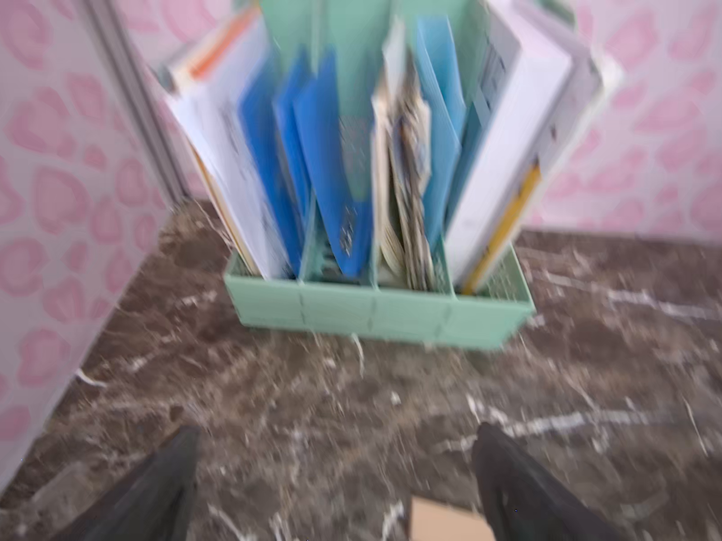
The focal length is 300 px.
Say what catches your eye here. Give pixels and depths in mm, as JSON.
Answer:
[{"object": "green file organizer", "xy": [381, 319], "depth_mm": 351}]

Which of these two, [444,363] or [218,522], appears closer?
[218,522]

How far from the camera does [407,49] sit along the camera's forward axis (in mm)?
287

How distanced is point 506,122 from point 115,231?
0.496 metres

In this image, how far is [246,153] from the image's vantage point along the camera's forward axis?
0.849ft

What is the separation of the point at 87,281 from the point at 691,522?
69.0 cm

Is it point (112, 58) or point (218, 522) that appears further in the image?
point (112, 58)

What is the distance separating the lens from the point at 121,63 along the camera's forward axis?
38.3cm

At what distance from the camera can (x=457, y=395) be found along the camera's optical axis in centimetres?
35.0

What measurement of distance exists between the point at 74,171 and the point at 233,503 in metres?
0.398

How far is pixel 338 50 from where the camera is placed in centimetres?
34.3

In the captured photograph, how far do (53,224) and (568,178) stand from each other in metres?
0.697

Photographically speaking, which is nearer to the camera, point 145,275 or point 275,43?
point 275,43

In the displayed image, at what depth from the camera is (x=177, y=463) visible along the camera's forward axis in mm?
76

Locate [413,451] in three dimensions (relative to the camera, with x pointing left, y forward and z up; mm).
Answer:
(-52, 312, -172)

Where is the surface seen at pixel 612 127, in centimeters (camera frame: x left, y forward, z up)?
(-33.4, 43.6, 18.0)

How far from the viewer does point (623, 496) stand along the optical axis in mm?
308

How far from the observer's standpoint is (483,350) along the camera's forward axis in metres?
0.386
